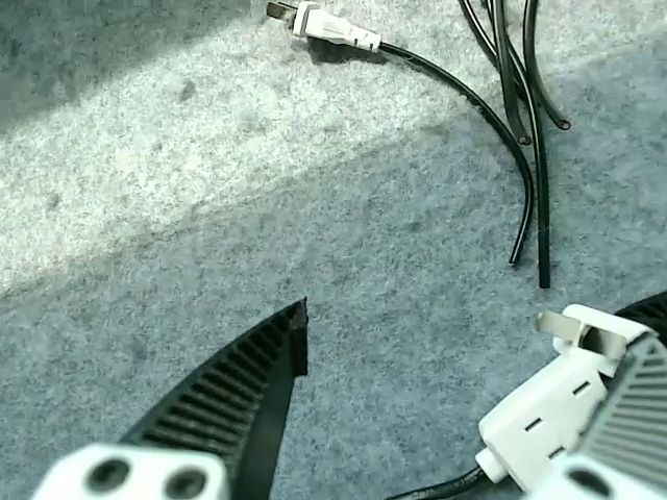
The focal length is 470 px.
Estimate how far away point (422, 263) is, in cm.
20.4
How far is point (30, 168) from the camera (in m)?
0.241
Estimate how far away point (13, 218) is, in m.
0.239
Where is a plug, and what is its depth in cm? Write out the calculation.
Position in the image: (538, 422)
Edges: (487, 474), (594, 367)
Size in pixels = sqrt((594 - 487)^2 + (474 - 367)^2) = 151 px
Real size ≈ 5.6 cm
Distance = focal length * real size / size in pixels = 470 * 5.6 / 151 = 17.4 cm
